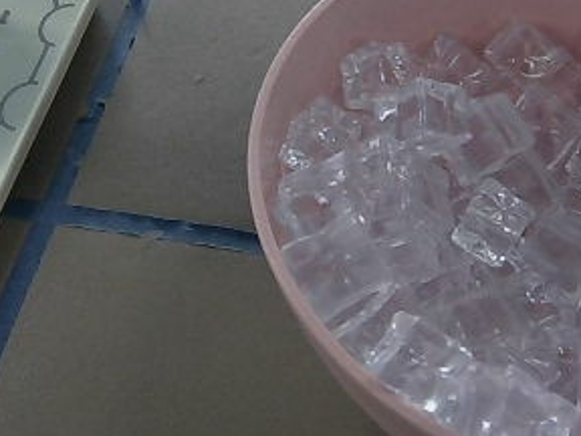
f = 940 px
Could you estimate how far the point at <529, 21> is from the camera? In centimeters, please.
33.7 cm
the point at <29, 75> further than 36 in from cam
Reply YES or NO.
NO
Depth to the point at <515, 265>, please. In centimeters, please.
29.0 cm
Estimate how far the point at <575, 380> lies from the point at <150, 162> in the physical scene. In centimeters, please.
19.5 cm
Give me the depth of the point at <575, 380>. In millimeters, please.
267 mm
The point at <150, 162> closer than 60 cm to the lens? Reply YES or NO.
YES
